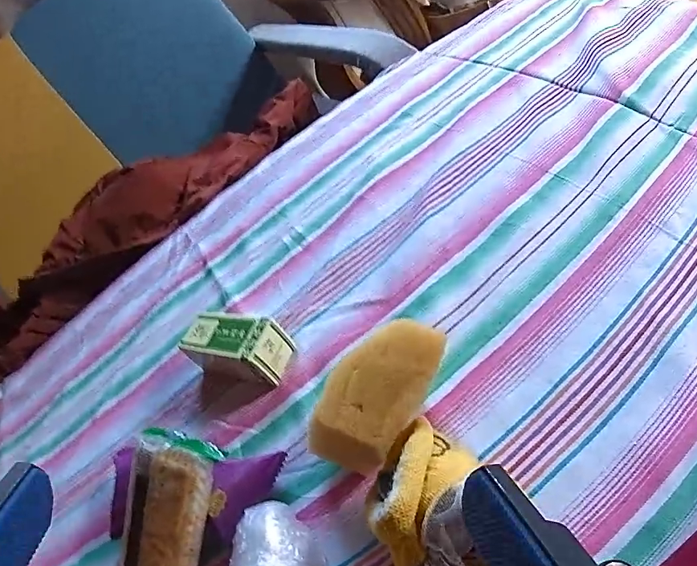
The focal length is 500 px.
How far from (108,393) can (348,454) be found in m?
0.258

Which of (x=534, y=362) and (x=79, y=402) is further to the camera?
(x=79, y=402)

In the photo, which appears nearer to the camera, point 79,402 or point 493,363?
point 493,363

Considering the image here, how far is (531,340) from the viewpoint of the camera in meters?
0.241

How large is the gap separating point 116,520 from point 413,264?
0.803ft

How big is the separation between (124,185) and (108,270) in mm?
118

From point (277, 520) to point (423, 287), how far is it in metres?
0.163

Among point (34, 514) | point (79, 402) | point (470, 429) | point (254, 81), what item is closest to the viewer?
point (34, 514)

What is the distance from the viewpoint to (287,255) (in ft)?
1.250

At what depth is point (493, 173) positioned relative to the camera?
339 mm

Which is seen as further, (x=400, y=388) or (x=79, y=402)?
(x=79, y=402)

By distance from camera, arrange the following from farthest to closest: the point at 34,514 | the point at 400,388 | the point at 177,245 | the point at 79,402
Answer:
the point at 177,245
the point at 79,402
the point at 400,388
the point at 34,514

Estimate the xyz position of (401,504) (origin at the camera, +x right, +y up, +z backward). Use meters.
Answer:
(0.019, -0.071, -0.149)

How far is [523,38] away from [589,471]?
432 mm

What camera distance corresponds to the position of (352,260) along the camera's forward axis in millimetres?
343

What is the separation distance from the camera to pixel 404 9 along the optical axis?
82.8cm

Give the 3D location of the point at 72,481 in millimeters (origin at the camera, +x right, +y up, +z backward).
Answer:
(-206, -151, -312)

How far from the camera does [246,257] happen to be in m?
0.405

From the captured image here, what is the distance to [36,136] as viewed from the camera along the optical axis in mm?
813

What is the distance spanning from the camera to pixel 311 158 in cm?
46.4

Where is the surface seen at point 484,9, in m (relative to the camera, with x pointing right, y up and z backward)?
(0.302, 0.560, -0.882)

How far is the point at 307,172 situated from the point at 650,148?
11.66 inches

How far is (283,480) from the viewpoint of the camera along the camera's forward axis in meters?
0.249
